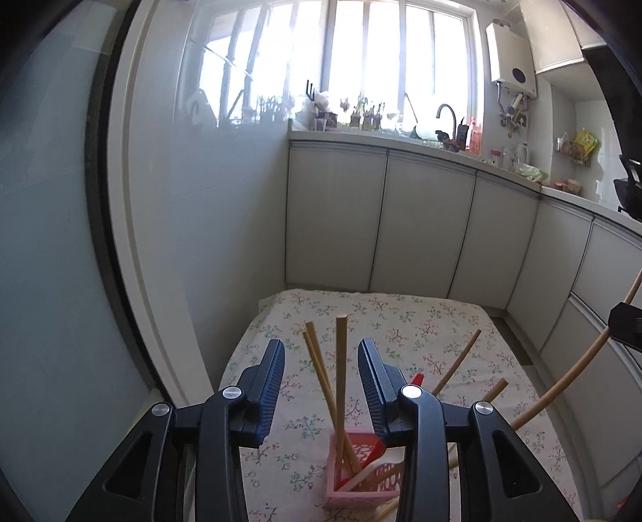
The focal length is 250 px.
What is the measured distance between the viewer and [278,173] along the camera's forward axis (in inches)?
33.81

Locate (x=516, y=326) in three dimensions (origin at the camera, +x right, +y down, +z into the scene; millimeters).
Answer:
(1041, 240, 1014)

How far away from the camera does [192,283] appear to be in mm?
443

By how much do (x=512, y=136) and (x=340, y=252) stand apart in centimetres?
150.0

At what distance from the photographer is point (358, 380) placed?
40.8 centimetres

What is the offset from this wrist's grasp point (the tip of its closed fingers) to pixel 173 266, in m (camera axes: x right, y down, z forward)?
(-0.144, -0.049, 0.079)

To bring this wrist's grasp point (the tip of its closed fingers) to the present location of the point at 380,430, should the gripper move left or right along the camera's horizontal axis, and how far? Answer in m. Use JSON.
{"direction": "right", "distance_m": 0.019}

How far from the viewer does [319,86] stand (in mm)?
1260

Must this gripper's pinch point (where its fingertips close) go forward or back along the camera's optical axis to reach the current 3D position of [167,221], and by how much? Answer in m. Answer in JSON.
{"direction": "forward", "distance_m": 0.057}

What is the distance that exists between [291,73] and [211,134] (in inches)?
25.92

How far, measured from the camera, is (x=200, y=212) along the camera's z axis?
43.1cm

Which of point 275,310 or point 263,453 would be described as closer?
point 263,453

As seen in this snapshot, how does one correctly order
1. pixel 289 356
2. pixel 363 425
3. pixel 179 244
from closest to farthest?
pixel 363 425 → pixel 179 244 → pixel 289 356

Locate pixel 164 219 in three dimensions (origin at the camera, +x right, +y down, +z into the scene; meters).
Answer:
(-0.140, -0.056, 0.182)

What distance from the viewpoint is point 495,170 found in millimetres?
805

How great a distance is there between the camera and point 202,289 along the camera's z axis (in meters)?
0.486

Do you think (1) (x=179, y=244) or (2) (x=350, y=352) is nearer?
(1) (x=179, y=244)

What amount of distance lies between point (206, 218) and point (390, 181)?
2.465 ft

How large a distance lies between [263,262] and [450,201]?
80.9cm

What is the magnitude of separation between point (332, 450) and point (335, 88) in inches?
71.24

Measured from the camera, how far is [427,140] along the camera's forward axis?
1.152m

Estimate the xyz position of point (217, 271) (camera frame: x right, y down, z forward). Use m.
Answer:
(-0.244, -0.024, 0.541)

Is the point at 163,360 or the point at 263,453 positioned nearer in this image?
the point at 163,360

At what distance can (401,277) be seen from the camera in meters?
1.108

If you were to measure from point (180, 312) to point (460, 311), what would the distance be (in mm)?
657

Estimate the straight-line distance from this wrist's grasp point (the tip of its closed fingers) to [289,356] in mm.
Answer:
337

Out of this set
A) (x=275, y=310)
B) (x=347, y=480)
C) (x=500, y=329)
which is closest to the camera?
(x=347, y=480)
